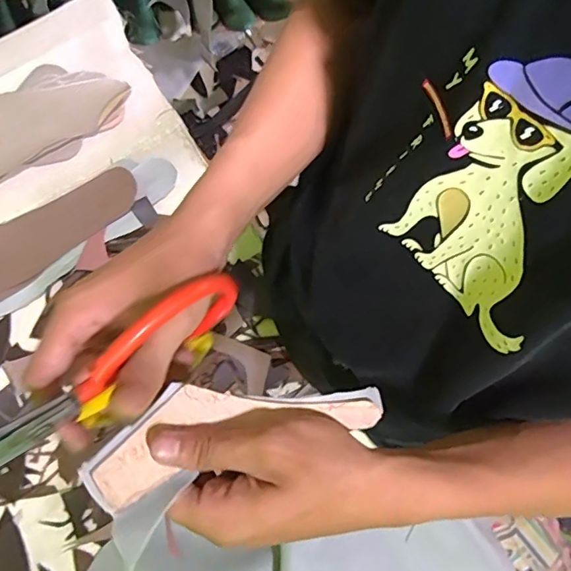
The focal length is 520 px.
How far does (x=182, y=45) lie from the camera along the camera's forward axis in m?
1.47

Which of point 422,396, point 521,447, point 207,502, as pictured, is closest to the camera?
point 207,502

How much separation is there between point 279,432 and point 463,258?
0.14 m

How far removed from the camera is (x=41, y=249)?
658mm

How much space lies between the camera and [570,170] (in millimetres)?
210

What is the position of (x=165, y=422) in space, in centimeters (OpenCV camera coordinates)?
(-6.4, 7.3, 27.9)

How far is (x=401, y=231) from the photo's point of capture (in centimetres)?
30.7

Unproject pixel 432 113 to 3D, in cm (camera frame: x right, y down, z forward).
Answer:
(7.1, -8.3, 25.2)

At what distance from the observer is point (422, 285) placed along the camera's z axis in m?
0.32

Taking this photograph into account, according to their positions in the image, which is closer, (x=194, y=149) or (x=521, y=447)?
(x=521, y=447)

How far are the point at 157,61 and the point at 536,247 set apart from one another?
4.781ft

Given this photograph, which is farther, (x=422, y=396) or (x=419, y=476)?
(x=422, y=396)

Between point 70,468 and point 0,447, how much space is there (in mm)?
420

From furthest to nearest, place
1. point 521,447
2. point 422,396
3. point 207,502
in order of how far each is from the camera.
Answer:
point 422,396
point 521,447
point 207,502

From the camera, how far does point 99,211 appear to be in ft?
2.21

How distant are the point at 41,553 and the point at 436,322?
536 millimetres

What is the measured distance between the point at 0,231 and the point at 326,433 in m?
0.57

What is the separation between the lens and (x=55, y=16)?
2.391 feet

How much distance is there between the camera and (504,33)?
200mm

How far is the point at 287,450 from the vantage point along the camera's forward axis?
0.26 meters

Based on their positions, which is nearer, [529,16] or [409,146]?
[529,16]

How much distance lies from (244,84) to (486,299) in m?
1.38

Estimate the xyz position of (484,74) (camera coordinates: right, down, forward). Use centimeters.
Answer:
(8.1, -8.6, 21.2)
